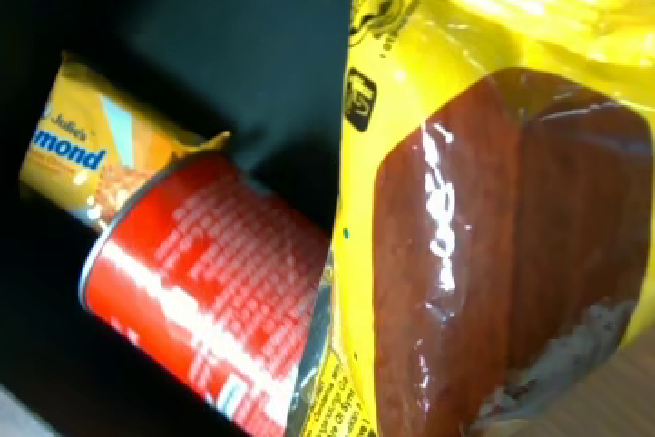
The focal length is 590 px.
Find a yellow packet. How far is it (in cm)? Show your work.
Location: (104, 145)
Edges: (85, 222), (141, 106)
Size in pixels = √((141 - 85)² + (222 - 106)²) = 129 px
Physical size ≈ 4.7 cm
Distance from the camera = focal length × physical size / size in pixels = 590 × 4.7 / 129 = 21.5 cm
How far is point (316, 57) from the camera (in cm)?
22.1
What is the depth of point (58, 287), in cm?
21.5
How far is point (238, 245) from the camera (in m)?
0.17
